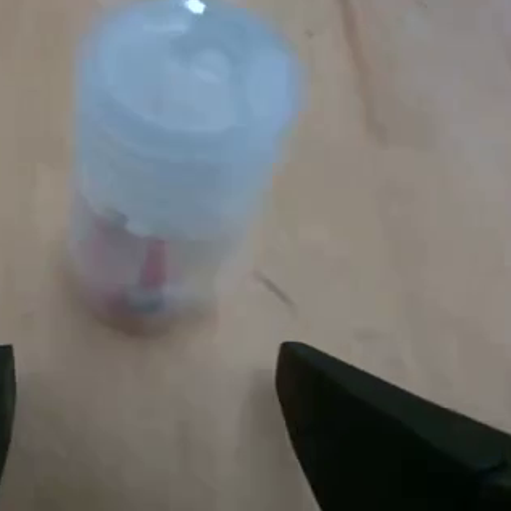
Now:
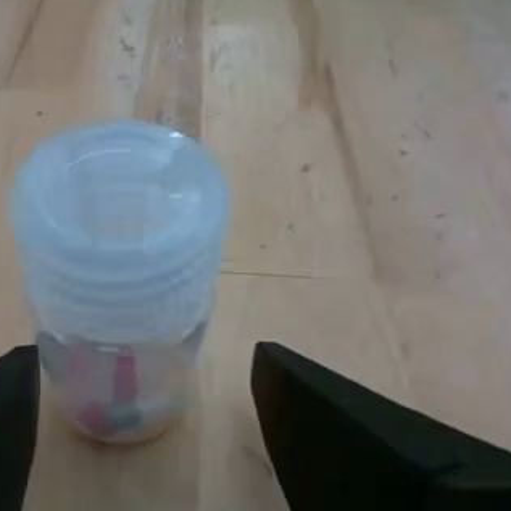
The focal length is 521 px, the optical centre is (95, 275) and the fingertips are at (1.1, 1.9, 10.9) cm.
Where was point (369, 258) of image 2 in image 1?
[366, 127]
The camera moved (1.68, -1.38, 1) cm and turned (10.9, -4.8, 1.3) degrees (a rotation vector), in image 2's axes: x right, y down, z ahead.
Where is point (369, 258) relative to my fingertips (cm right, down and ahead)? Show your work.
In image 1: (366, 127)
Lens distortion: small
Corrected for the turn = (366, 127) rotated by (-10.9, 4.8, -1.3) degrees = (410, 219)
Shift in x = 410 - 369 = 41 px
Pixels from centre = 410 - 95 = 315 px
Depth = (focal length * move right - pixels from centre * move ahead) / shift = (521 * 1.68 - 315 * 1) / 41 = (875.28 - 315) / 41 = 560.28 / 41 = 13.7 cm
Right of the camera = (x - centre x) * depth / focal length = (369 - 95) * 13.7 / 521 = 7.2 cm
Down from the camera = (y - centre y) * depth / focal length = (258 - 275) * 13.7 / 521 = -0.4 cm
From the fingertips = (right, down, depth) - fingertips = (7.2, -0.4, 13.7) - (1.1, 1.9, 10.9) = (6.1, -2.3, 2.8) cm
Would the fingertips close on that exact spot? no
